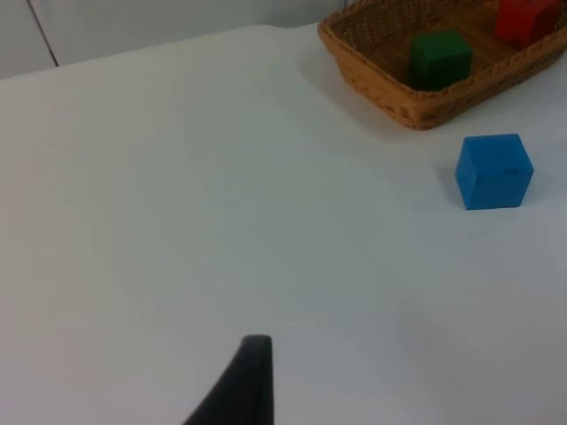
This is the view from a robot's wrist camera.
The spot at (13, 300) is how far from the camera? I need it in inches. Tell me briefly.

From the lens, the spot at (13, 300) is about 18.8 in away.

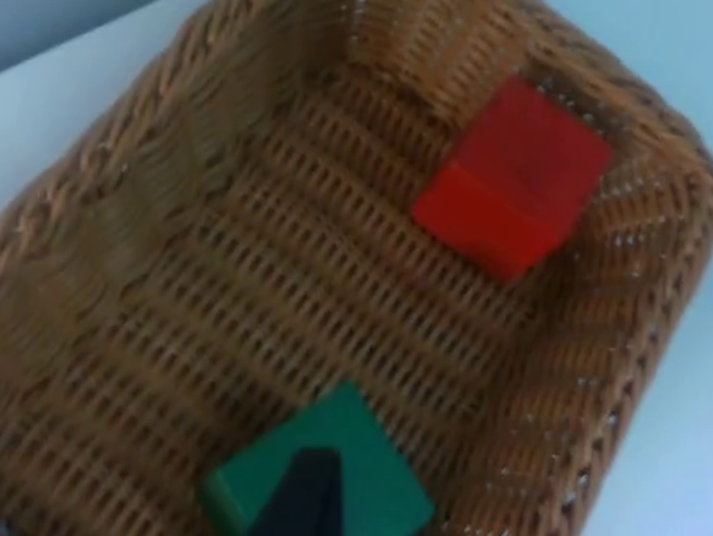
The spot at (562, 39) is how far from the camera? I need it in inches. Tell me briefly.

From the lens, the spot at (562, 39) is about 13.3 in away.

